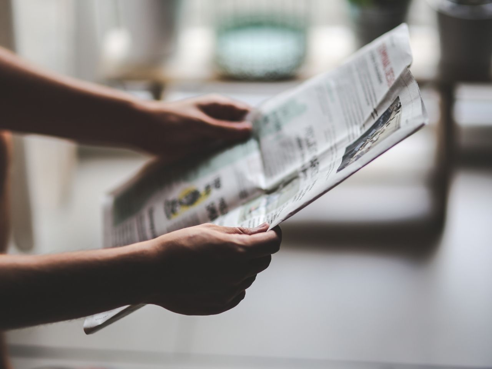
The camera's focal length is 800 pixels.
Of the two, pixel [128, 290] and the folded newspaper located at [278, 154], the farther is the folded newspaper located at [278, 154].
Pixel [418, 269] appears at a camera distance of 138.8 centimeters.
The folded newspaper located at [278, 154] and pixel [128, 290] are 26.2 centimeters apart.
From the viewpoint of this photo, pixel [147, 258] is 80.6 centimeters away.
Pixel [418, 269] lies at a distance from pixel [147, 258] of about 70.8 centimeters.
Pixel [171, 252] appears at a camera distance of 80.4 centimeters.
